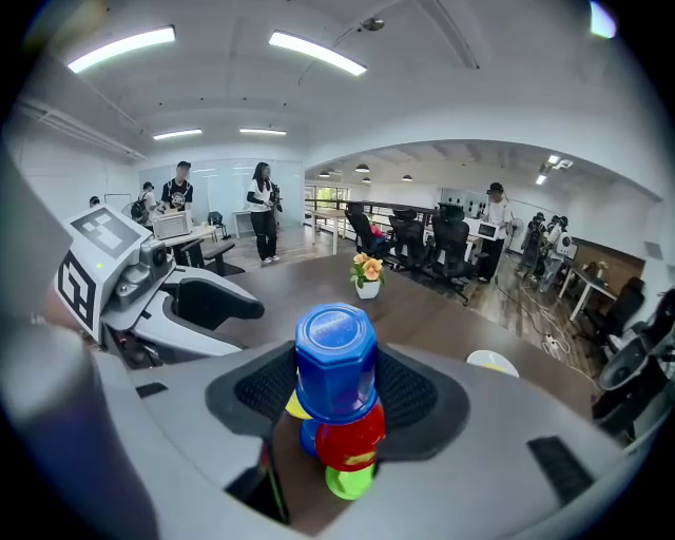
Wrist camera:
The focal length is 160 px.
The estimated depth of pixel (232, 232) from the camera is 4.2 m.
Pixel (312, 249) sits 3.3 m from the camera.
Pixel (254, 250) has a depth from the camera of 3.3 m.
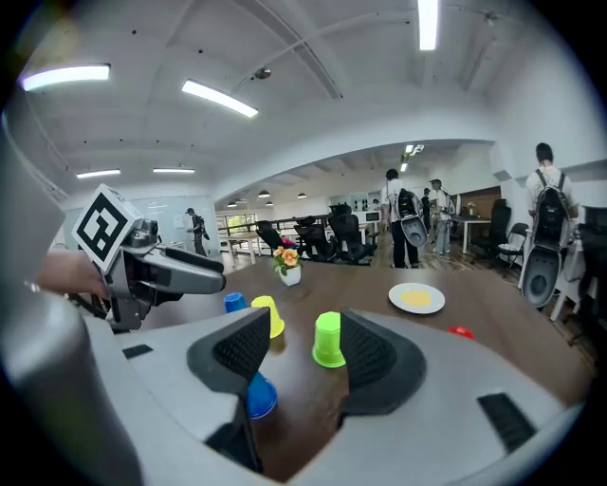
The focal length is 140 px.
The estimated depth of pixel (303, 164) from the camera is 2.8 m.
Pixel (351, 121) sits 2.1 m from the camera.
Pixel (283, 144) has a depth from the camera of 2.9 m.
